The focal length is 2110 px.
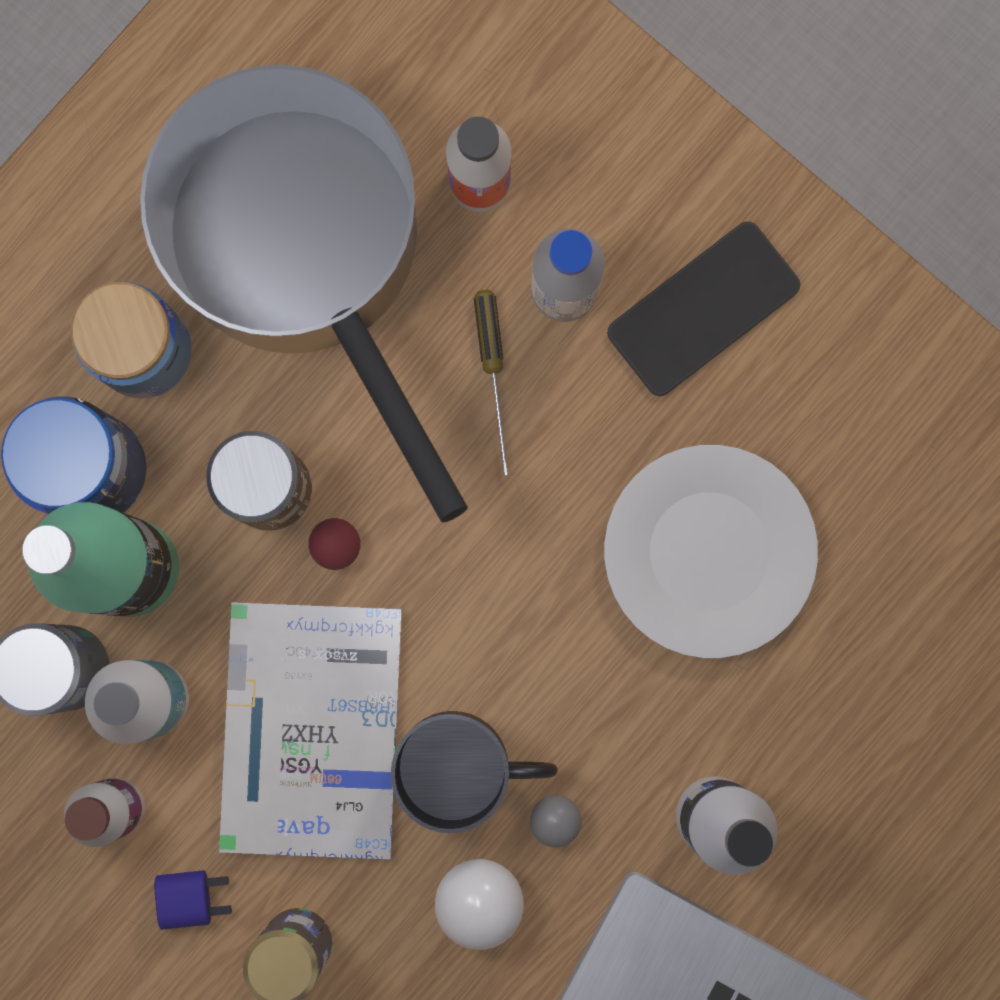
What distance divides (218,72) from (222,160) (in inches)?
2.81

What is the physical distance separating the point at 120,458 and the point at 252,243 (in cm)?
22.5

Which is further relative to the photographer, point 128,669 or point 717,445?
point 717,445

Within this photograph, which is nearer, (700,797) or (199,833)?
(700,797)

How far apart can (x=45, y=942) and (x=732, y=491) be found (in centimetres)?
63.0

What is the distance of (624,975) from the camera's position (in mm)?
1596

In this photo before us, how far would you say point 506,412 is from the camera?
1638 mm

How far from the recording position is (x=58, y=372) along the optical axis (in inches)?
64.60

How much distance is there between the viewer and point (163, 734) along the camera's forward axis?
5.244 feet

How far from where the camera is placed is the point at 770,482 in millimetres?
1621

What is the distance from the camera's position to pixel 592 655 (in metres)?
1.625

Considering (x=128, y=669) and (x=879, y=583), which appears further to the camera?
(x=879, y=583)

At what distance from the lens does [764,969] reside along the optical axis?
1.597 meters

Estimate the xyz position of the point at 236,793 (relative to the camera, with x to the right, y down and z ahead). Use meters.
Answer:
(-0.201, 0.224, 1.604)

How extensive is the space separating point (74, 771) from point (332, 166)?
20.07 inches

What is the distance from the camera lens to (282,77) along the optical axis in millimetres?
1562

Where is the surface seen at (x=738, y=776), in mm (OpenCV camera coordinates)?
(183, 213, 1619)

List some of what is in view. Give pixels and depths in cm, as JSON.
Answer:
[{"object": "can", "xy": [288, 956], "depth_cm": 147.7}]
